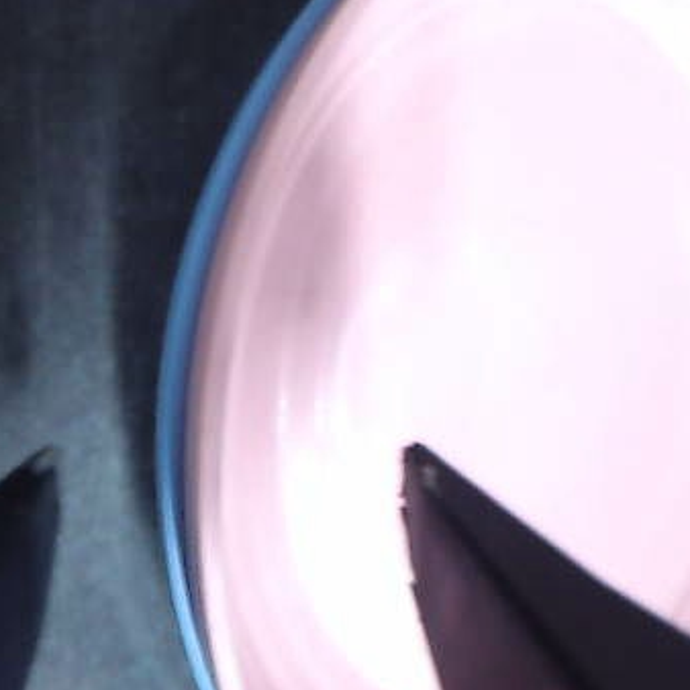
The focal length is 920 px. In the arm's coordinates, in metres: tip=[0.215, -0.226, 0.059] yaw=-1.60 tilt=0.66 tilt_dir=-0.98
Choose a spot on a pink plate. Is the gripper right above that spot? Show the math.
Pink plate: pixel (546, 233)
Where the gripper would land: (213, 467)
Error right in the picture ≈ 0.091 m
Error up in the picture ≈ 0.034 m
Picture right, in the arm's axes = (cos(yaw), sin(yaw)) = (cos(-1.60), sin(-1.60)) = (-0.029, -1.000)
Picture up, in the arm's axes = (-sin(yaw), cos(yaw)) = (1.000, -0.029)
Move = error right · picture right + error up · picture up = 0.091 · (-0.029, -1.000) + 0.034 · (1.000, -0.029) = (0.031, -0.092) m
New position = tip + move = (0.215, -0.226) + (0.031, -0.092) = (0.246, -0.318) m
Distance to move = √(0.031² + (-0.092)²) = 0.097 m
Lined up (within 0.02 m)? 0.097 ≥ 0.02, so no
